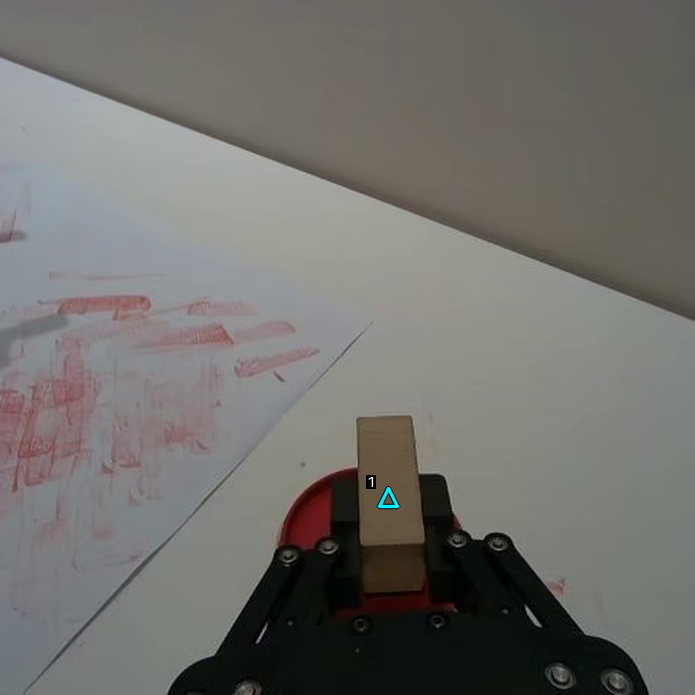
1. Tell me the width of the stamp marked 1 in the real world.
1.7 centimeters
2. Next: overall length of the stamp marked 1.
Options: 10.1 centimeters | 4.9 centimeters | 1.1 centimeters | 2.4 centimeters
4.9 centimeters
